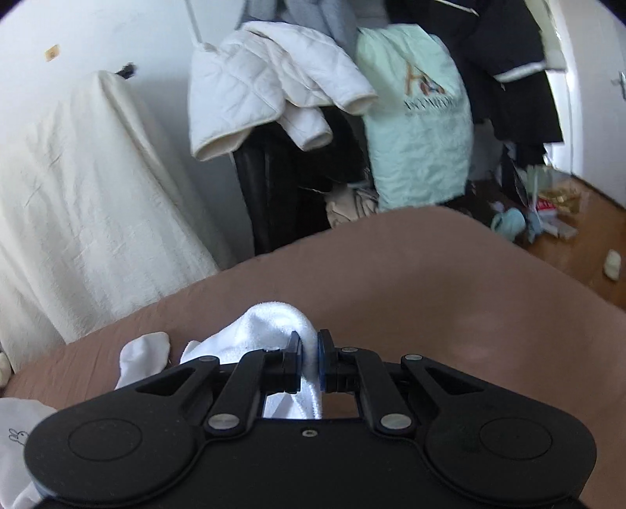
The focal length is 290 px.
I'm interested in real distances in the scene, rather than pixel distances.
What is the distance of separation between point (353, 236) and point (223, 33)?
0.87m

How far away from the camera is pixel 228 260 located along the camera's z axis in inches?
29.94

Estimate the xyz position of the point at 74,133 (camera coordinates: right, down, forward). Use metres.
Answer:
(-0.596, -0.348, 0.500)

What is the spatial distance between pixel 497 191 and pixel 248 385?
1.47 m

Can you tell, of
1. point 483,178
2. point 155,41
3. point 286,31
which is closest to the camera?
point 286,31

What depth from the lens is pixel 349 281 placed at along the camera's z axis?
367 millimetres

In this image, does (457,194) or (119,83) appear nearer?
(119,83)

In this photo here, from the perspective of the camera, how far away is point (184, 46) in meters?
0.70

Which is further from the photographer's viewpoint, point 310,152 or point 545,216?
point 545,216

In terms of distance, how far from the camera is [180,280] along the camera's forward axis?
2.174 ft

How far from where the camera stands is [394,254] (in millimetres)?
389

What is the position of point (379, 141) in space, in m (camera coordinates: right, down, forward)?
(0.189, -0.336, 0.696)

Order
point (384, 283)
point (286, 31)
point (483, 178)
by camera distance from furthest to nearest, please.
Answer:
point (483, 178) > point (286, 31) > point (384, 283)

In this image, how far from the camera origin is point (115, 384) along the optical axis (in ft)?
1.01

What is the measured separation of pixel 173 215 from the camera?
63.6cm

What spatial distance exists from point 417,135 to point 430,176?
4.69 inches

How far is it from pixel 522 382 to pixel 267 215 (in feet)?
2.27

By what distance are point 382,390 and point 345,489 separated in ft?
0.11

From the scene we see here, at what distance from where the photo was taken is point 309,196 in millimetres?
871

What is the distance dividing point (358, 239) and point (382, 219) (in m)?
0.07

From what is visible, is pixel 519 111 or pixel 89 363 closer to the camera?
pixel 89 363

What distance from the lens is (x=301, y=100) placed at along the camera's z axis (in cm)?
55.6

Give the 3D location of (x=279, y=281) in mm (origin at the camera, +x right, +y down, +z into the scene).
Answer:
(-39, 17, 412)
